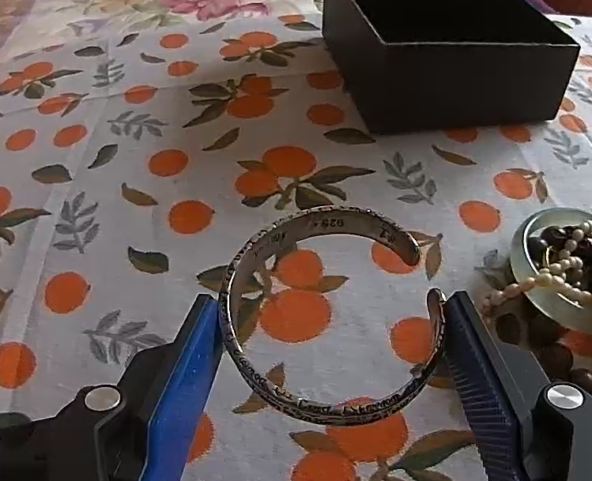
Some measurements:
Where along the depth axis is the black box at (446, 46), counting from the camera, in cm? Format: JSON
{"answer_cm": 21.7}
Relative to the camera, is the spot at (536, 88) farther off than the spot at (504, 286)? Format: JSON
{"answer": true}
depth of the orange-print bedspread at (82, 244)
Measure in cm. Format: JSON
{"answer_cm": 20.8}
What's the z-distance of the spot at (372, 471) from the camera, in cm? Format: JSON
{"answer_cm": 14.8}
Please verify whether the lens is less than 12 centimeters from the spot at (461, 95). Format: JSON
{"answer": false}
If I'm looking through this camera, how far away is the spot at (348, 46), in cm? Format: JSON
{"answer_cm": 26.5}
